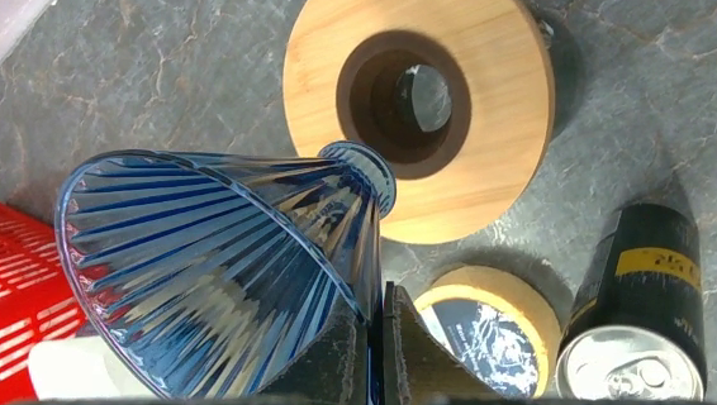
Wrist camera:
**How far back from the lens is pixel 461,118? Tell me briefly.**
The estimated depth of pixel 461,118 from the camera is 8.4 in.

**From where the camera sits, does pixel 47,20 lie nearer than pixel 497,280?**
No

**Give me the depth of pixel 474,74. Tell me briefly.**
From where the picture was taken, pixel 474,74 is about 8.0 in away.

**What's the depth of pixel 441,60 in this frame? Tell me briefly.**
The camera is separated from pixel 441,60 by 8.2 in.

**Which is nearer to us in this shot, pixel 19,272 or pixel 299,57? Tell me briefly.**
Between pixel 19,272 and pixel 299,57, the one that comes first in depth is pixel 299,57.

